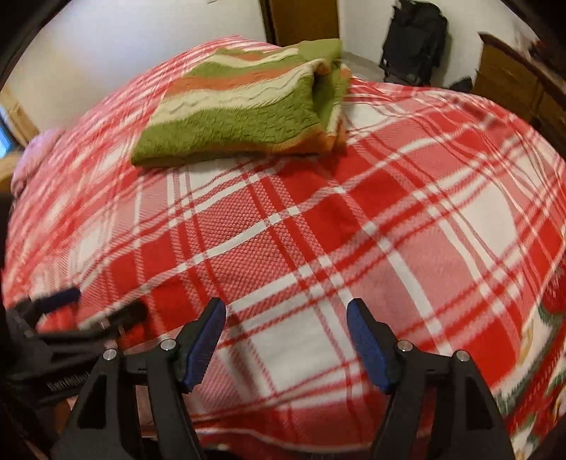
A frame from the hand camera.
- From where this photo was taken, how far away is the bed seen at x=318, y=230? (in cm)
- About 15.2cm
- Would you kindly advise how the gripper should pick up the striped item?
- Grip it gently through several of its folded layers and lift slowly, so the soft fabric neither stretches nor unfolds.
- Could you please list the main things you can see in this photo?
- I can see a bed with a red and white plaid cover, a folded striped knit item, a black bag-like object in the background, some wooden furniture and black gripper parts.
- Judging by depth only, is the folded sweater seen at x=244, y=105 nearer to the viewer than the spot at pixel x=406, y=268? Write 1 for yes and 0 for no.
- 0
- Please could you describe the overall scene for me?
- The view looks across a bed spread with a red and white plaid cover, with a folded green, orange and cream striped knit item lying towards the far side. Black gripper fingers reach in from the bottom of the picture. Wooden furniture and a dark bag-like object stand against a pale wall in the background.
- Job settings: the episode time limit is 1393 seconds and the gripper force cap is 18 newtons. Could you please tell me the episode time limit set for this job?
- The episode time limit is 1393 seconds.
